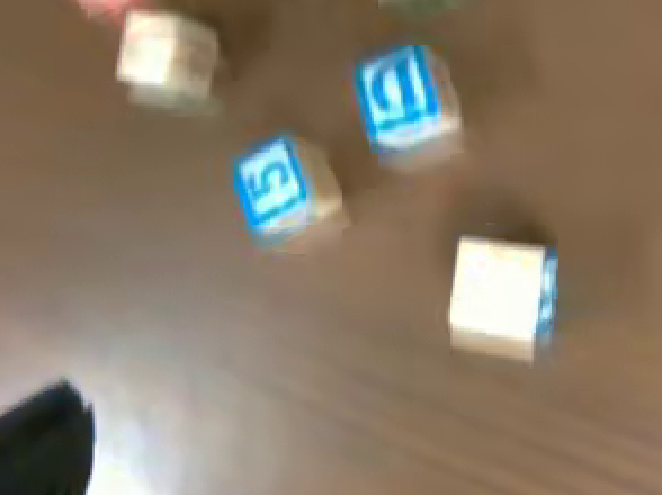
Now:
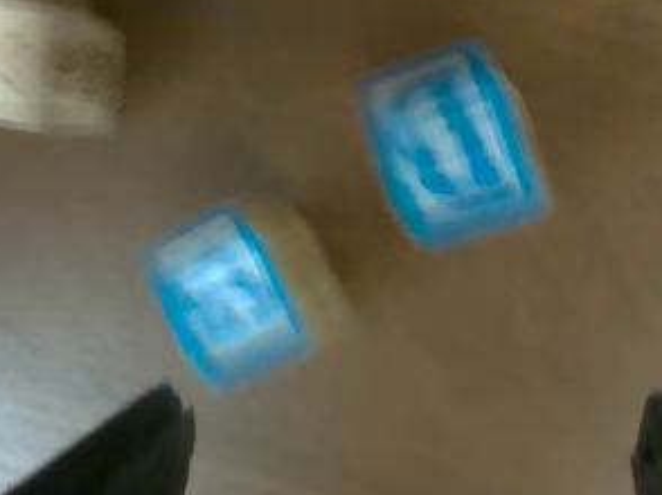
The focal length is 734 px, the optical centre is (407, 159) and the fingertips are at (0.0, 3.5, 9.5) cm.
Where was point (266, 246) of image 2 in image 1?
[295, 151]
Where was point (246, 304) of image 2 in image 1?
[275, 176]
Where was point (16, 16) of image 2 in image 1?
[164, 24]
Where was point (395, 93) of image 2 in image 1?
[373, 68]
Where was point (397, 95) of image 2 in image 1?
[374, 69]
